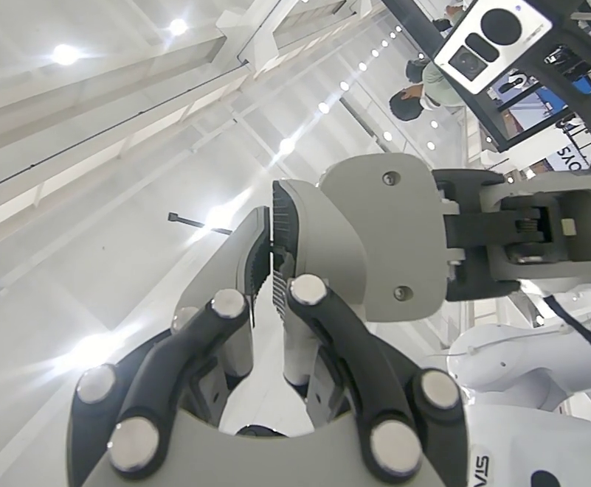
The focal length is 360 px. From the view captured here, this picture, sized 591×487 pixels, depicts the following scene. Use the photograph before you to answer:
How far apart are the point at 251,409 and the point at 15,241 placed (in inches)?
131.70

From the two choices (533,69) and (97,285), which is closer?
(533,69)

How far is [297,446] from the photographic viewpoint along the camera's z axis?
0.064 meters

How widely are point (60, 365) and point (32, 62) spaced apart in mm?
3405

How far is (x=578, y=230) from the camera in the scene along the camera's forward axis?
0.154 metres

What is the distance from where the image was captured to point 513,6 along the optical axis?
14.2 centimetres

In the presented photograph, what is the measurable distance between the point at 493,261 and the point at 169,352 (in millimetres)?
133

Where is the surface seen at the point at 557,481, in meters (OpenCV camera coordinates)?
(0.234, 0.212, 0.338)

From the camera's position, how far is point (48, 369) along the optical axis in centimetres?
375.0

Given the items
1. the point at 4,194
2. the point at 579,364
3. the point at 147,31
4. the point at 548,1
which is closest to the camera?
the point at 548,1

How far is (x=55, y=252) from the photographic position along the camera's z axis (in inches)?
153.17

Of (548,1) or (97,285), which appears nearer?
(548,1)

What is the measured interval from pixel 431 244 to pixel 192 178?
15.856ft

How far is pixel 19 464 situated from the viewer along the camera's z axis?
3.637 m

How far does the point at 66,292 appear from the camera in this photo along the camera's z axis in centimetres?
387.7

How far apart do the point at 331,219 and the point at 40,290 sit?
186.21 inches

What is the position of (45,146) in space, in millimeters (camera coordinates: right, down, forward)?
(-2946, -1141, 3799)

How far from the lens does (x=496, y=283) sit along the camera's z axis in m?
0.154

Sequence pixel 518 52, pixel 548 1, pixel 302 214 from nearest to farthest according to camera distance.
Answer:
pixel 302 214, pixel 548 1, pixel 518 52

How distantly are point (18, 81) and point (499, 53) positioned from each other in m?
4.606

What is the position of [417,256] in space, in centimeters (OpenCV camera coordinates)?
(5.1, 0.4, 15.0)

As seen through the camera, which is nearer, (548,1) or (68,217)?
(548,1)

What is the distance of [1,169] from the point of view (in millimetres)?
3574
